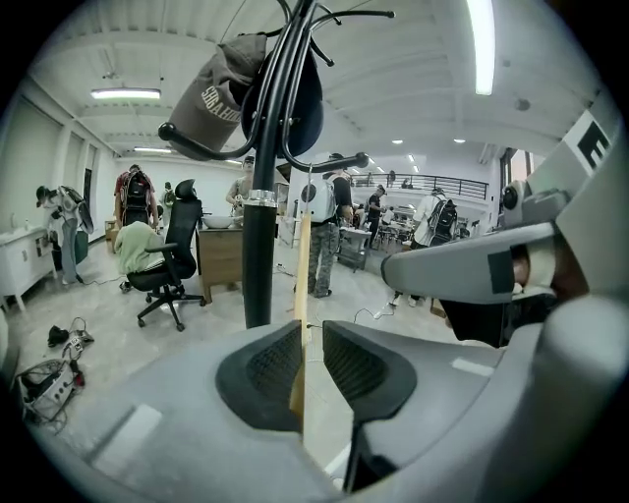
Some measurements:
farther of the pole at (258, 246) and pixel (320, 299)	pixel (320, 299)
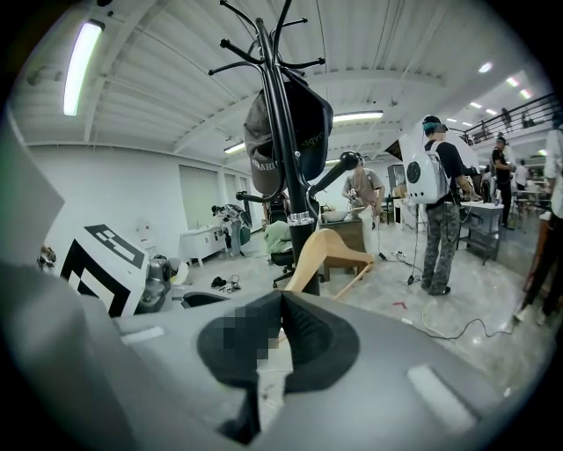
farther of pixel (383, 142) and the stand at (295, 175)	pixel (383, 142)
